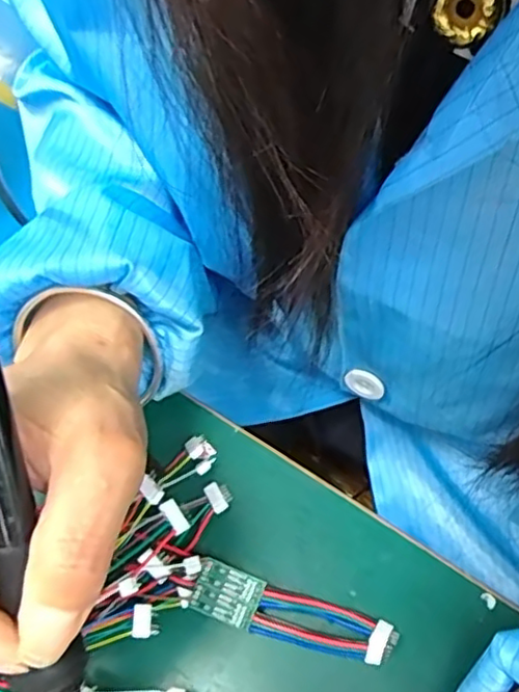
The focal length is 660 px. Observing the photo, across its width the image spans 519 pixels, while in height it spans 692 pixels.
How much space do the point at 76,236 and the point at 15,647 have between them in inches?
5.70

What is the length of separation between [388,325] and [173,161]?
122 mm

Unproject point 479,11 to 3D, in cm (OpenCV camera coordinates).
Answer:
(5.9, -8.9, 17.4)

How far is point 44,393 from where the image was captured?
0.703 ft

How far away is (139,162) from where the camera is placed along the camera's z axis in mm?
322

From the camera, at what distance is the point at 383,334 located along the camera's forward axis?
25.5 centimetres

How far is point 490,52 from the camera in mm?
155

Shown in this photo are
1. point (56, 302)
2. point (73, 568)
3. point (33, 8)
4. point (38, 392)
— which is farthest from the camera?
point (33, 8)

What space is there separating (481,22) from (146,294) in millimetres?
146

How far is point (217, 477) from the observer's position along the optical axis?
290 mm

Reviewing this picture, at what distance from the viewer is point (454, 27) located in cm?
17.8

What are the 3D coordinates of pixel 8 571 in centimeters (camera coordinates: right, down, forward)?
(-7.0, 6.4, 19.2)

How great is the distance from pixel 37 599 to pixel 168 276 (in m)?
0.124

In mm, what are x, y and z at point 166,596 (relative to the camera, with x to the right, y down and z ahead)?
(-36, 99, 265)

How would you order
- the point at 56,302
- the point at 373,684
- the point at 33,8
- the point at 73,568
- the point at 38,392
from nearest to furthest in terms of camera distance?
the point at 73,568 → the point at 38,392 → the point at 373,684 → the point at 56,302 → the point at 33,8

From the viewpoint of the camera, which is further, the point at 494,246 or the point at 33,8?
the point at 33,8

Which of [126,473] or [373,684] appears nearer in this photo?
[126,473]

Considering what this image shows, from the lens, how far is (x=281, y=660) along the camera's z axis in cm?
25.5

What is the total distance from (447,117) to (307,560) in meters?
0.181

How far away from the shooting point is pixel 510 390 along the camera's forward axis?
9.86 inches

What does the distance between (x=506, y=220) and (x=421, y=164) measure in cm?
3.5

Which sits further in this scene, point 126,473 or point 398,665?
point 398,665

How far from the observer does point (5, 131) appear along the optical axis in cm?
179.2
